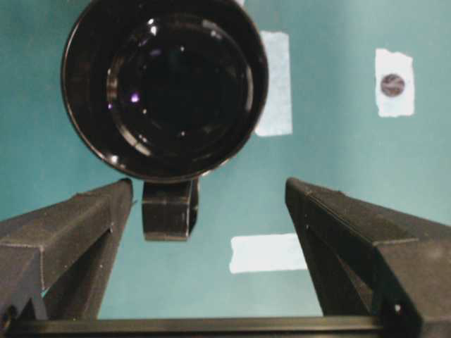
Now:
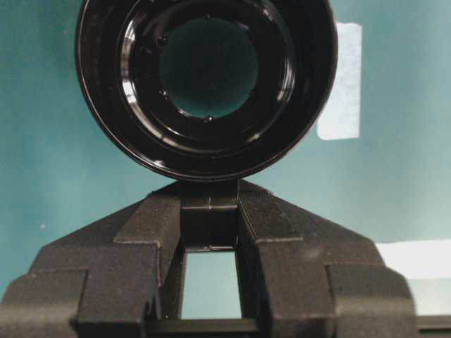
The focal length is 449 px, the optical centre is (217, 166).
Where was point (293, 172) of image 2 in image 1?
[235, 167]
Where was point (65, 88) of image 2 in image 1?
[28, 96]
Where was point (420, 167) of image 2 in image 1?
[350, 159]
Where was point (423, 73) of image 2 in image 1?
[346, 74]
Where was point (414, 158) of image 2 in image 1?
[343, 151]
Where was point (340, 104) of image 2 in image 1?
[274, 104]
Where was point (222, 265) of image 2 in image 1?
[173, 258]
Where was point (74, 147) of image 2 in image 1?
[35, 150]
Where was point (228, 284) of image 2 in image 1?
[180, 276]
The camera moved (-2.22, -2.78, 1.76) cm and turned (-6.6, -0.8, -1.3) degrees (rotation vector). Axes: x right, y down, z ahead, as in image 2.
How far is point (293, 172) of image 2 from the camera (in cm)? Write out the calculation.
Match in image 1: (235, 167)
Lens distortion: small
With the camera's turn undone = (235, 167) rotated by (6.6, 0.8, 1.3) degrees = (242, 116)
Disparity in y = 116 - 172 = -56 px
Pixels from centre = 116 - 166 = -50 px
Depth = (focal length · move down - pixels from centre · move ahead) / disparity = (449 · (-2.78) - (-50) · 1.76) / (-56) = (-1248.22 - (-88)) / (-56) = -1160.22 / (-56) = 20.7 cm
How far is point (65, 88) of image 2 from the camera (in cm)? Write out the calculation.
Match in image 1: (28, 96)
Lens distortion: small
With the camera's turn undone = (28, 96) rotated by (6.6, 0.8, 1.3) degrees = (33, 38)
Disparity in y = 38 - 88 = -50 px
Pixels from centre = 38 - 166 = -128 px
Depth = (focal length · move down - pixels from centre · move ahead) / disparity = (449 · (-2.78) - (-128) · 1.76) / (-50) = (-1248.22 - (-225.28)) / (-50) = -1022.94 / (-50) = 20.5 cm
